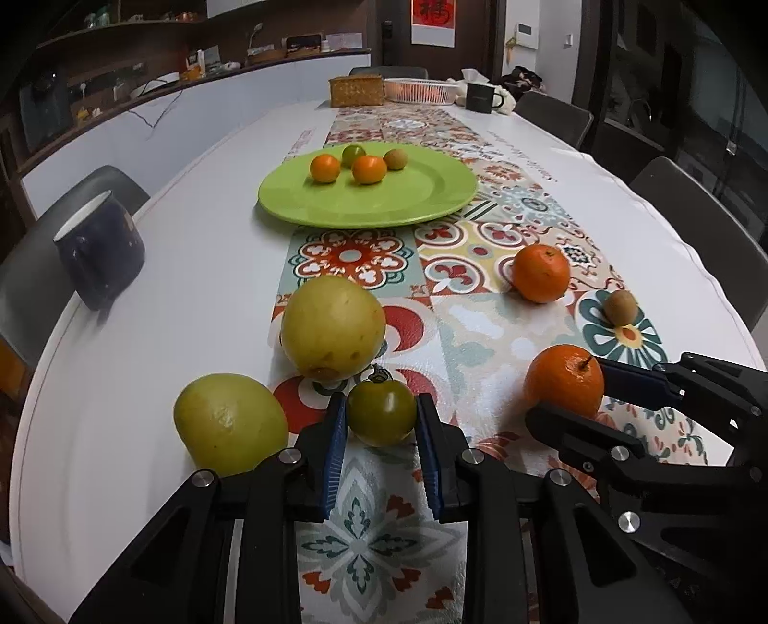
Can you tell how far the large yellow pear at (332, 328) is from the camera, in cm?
11.7 cm from the camera.
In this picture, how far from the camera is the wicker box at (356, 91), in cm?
64.7 cm, roughly.
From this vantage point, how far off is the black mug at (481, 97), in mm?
637 mm or so.
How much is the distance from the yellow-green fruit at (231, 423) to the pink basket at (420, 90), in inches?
It comes to 37.9 in.
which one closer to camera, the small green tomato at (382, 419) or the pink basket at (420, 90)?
The small green tomato is the nearer one.
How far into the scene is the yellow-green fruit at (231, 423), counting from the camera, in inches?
Its depth is about 3.5 in.
